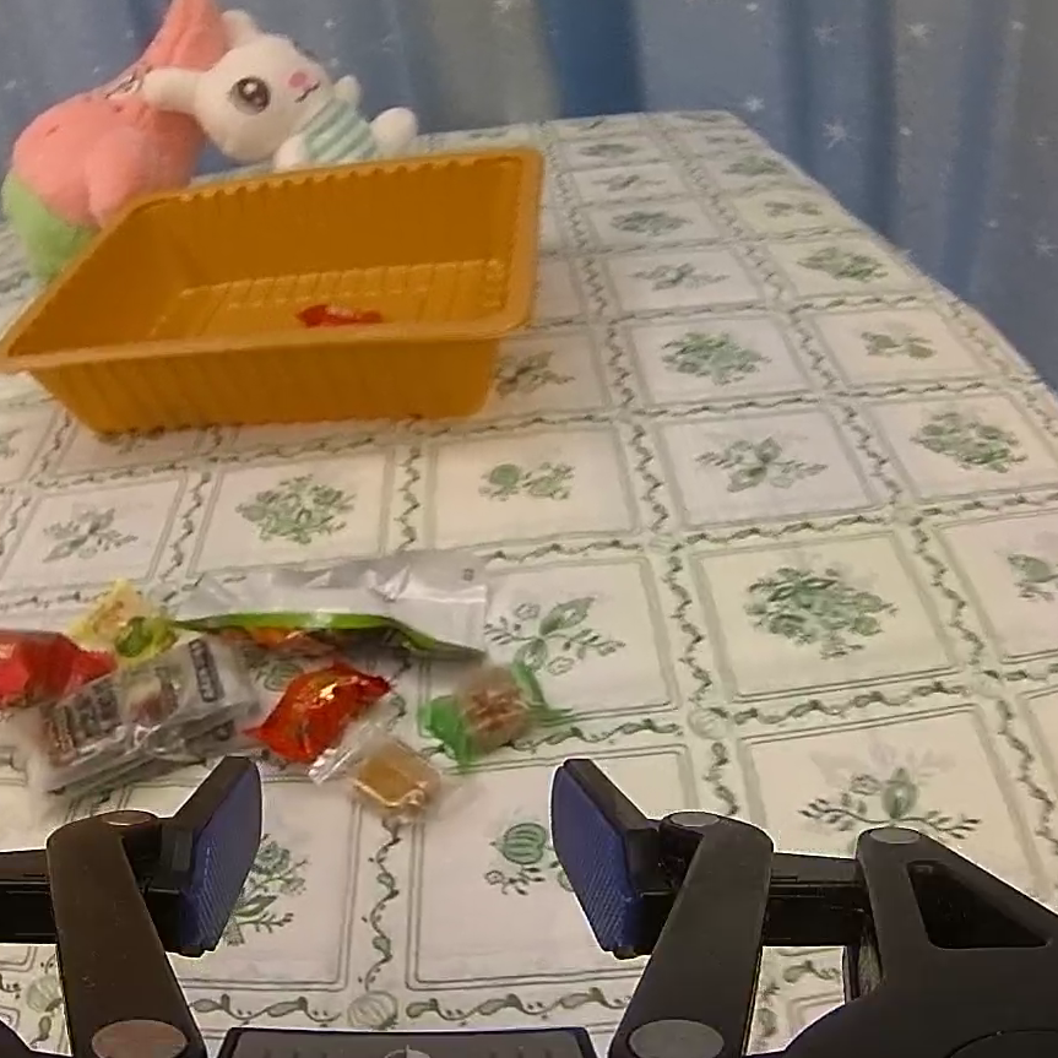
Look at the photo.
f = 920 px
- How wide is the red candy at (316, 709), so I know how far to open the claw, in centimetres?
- about 2.4 cm
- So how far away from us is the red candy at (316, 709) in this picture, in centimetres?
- about 28.5 cm
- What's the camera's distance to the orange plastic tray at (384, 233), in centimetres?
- about 53.3 cm
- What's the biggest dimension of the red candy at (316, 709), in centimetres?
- about 3.7 cm
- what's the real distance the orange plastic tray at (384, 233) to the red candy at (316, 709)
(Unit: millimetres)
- about 348 mm
